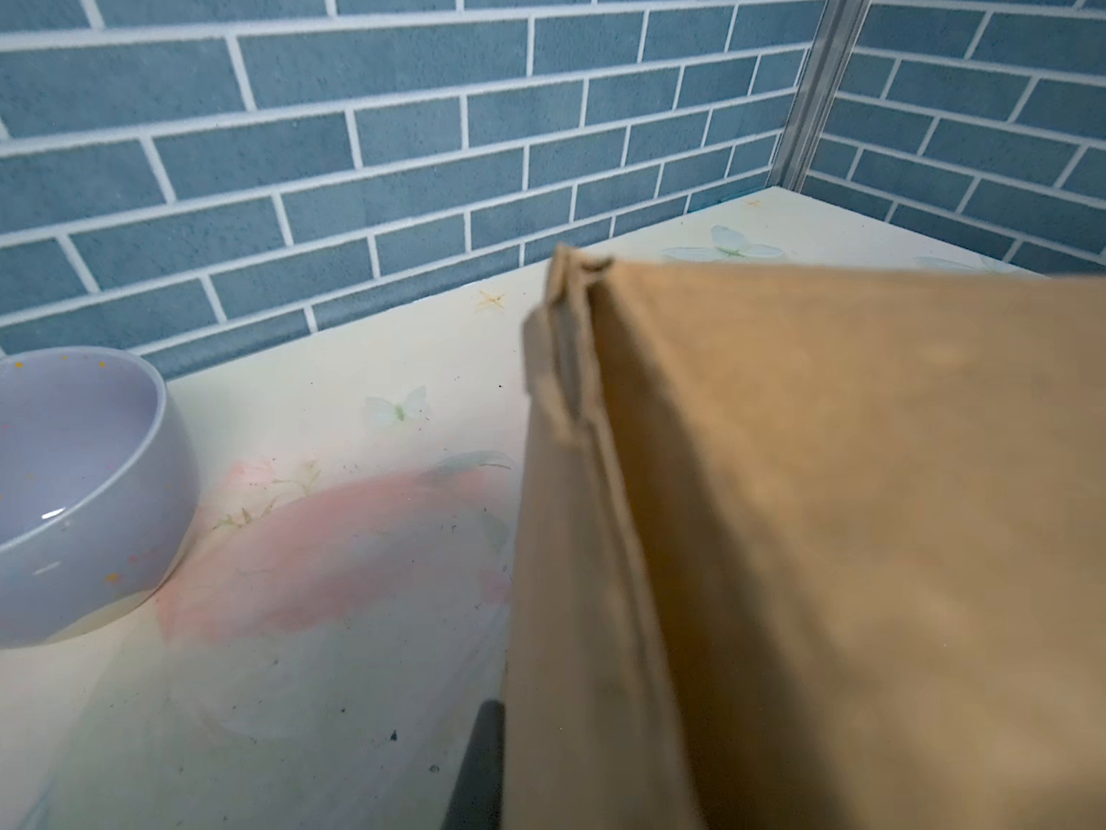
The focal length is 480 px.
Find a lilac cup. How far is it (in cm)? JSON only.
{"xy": [4, 492], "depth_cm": 22.7}
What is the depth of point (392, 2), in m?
0.319
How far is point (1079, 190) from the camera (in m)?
0.468
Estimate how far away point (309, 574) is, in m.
0.232
